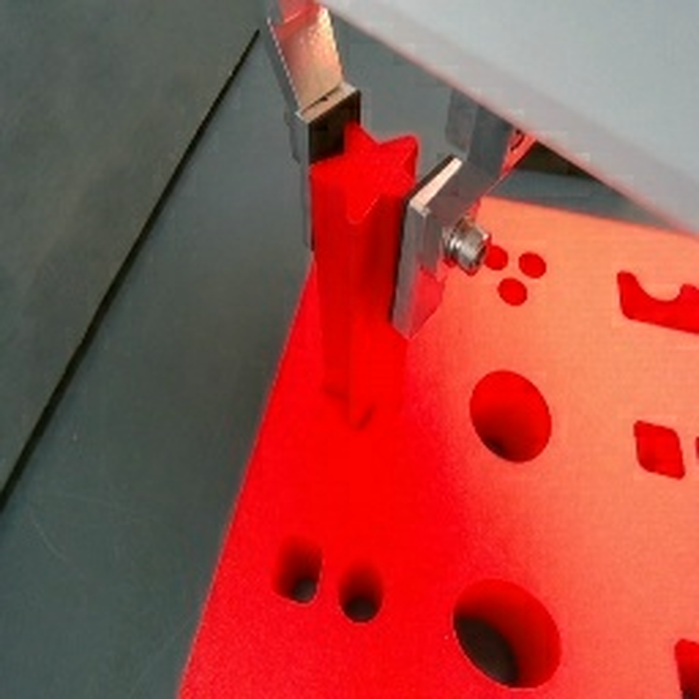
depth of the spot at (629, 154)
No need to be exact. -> 6 centimeters
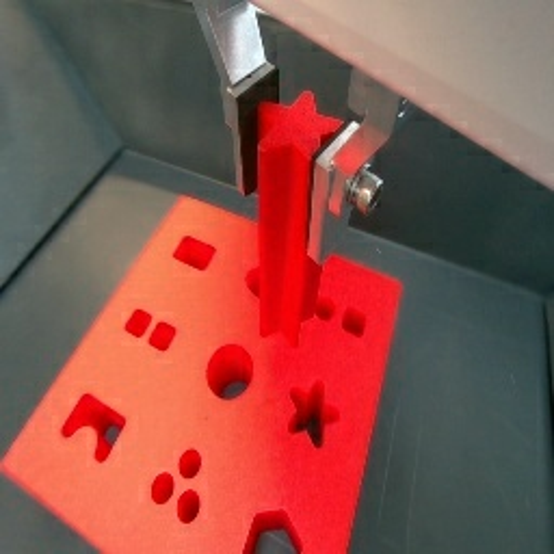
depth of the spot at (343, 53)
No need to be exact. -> 8 centimeters
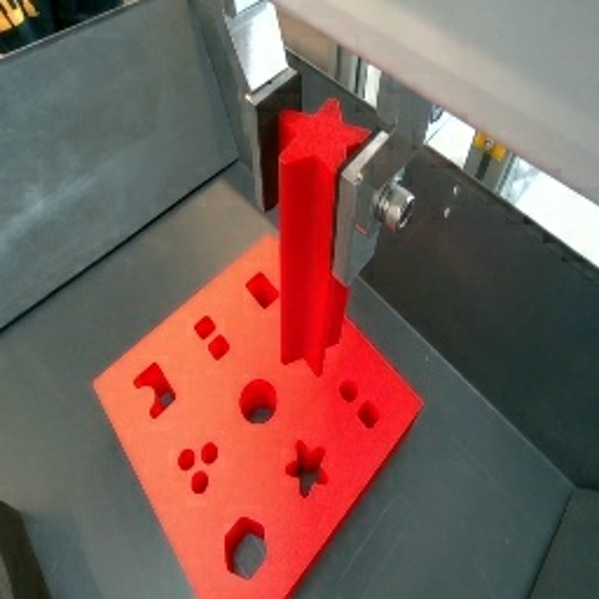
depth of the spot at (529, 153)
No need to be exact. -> 7 centimeters
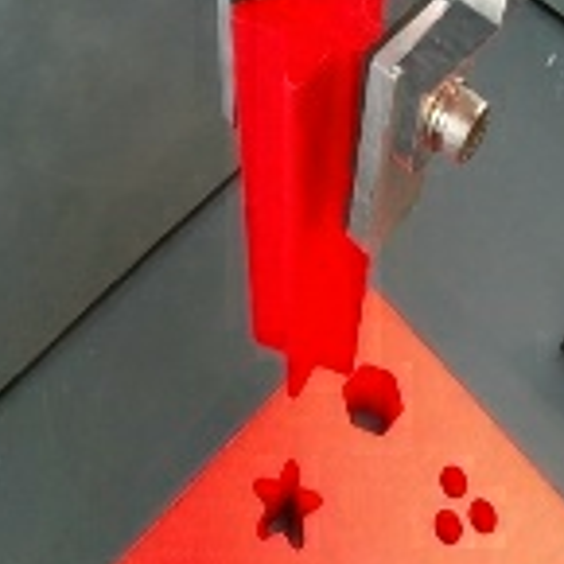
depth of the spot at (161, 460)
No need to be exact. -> 40 centimeters
